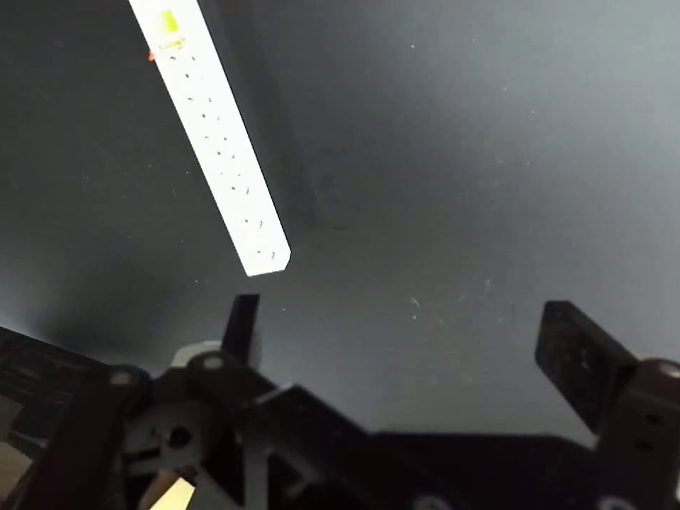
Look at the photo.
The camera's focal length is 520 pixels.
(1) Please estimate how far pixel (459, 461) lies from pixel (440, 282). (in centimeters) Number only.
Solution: 56.9
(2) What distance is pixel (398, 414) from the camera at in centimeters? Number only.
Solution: 77.7
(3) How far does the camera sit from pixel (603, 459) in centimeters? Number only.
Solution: 8.1
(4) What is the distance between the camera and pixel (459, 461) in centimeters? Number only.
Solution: 9.0
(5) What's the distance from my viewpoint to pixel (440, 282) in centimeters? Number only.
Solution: 64.9
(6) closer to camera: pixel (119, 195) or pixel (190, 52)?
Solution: pixel (190, 52)
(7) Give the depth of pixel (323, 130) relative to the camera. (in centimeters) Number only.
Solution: 56.1
